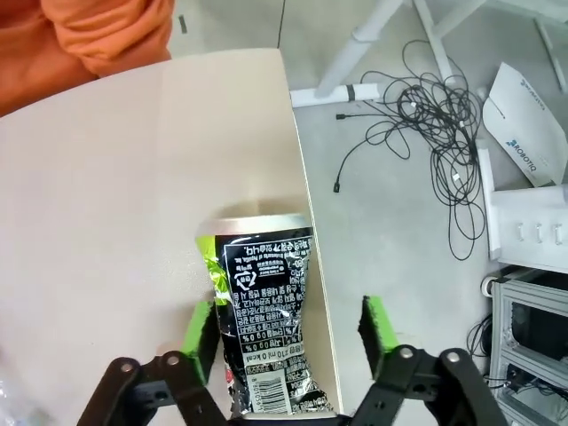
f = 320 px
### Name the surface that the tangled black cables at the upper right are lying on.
The grey floor

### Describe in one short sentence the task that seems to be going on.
The gripper seems to be about to grasp, or to have just released, a black snack package at the table's edge.

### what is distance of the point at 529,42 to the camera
48.4 inches

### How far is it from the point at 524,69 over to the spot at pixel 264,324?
73.9 inches

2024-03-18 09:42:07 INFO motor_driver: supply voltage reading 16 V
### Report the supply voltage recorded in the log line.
16 V

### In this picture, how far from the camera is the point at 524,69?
47.7 inches

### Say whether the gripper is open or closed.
Open

